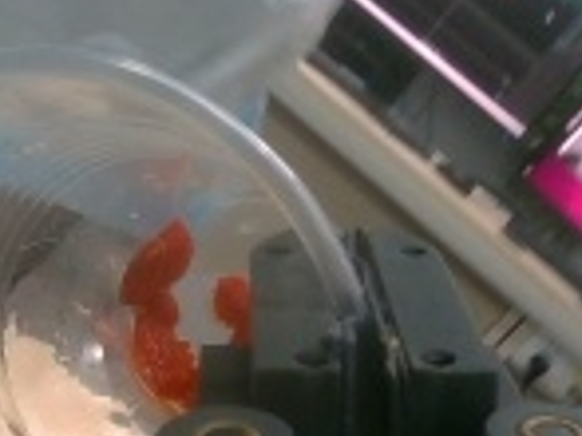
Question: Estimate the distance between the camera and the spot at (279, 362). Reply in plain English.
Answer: From where the picture was taken, the spot at (279, 362) is about 80 mm away.

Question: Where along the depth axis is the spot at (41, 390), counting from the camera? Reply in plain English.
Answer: The spot at (41, 390) sits 147 mm from the camera.

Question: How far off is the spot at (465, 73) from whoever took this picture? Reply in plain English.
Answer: In camera coordinates, the spot at (465, 73) has a depth of 1858 mm.

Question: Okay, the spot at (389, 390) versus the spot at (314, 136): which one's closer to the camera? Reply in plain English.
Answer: Of the spot at (389, 390) and the spot at (314, 136), the lower depth value goes to the spot at (389, 390).

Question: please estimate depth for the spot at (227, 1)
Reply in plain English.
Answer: Judging by eye, the spot at (227, 1) is 183 mm from the camera.

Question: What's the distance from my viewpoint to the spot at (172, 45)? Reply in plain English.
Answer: Judging by eye, the spot at (172, 45) is 182 mm from the camera.

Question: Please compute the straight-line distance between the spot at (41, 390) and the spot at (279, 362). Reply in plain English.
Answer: The real-world distance between the spot at (41, 390) and the spot at (279, 362) is approximately 81 mm.

